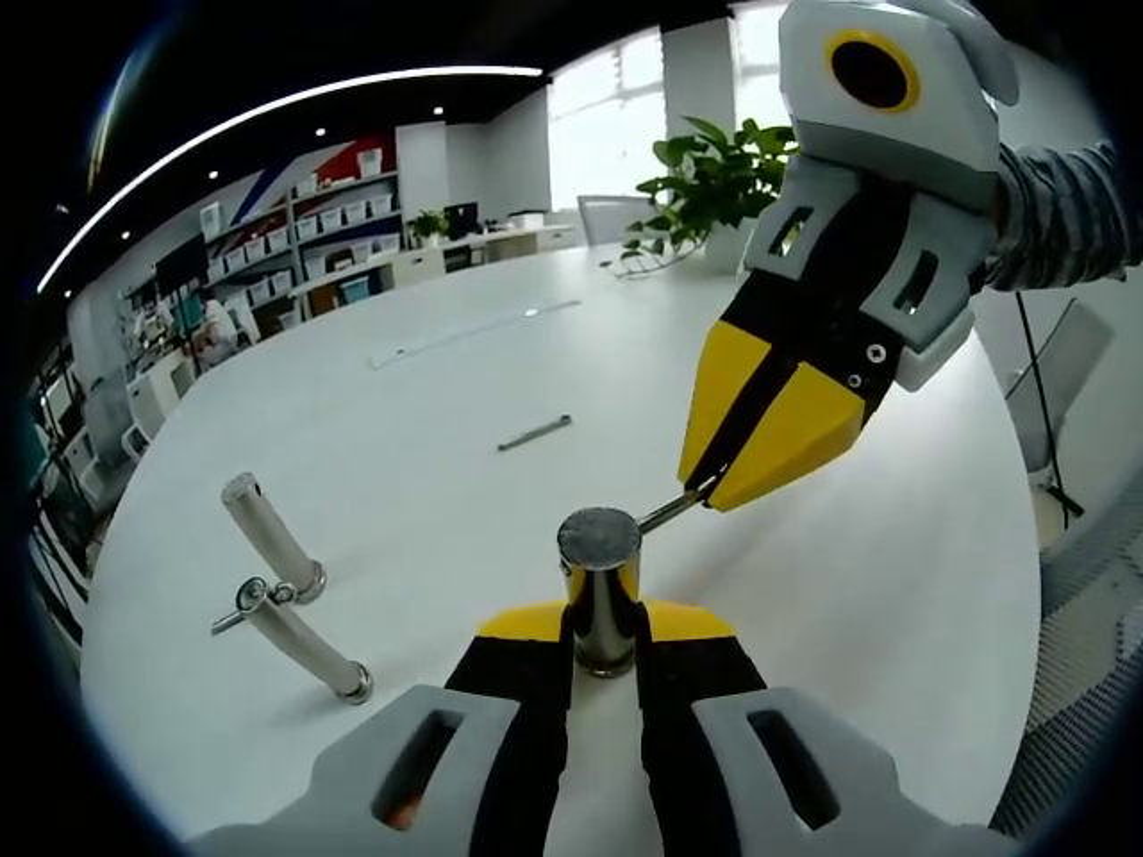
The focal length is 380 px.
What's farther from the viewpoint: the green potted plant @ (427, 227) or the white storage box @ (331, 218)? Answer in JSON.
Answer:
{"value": "white storage box"}
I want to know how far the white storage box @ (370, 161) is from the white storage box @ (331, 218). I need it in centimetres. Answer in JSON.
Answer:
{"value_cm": 90.1}
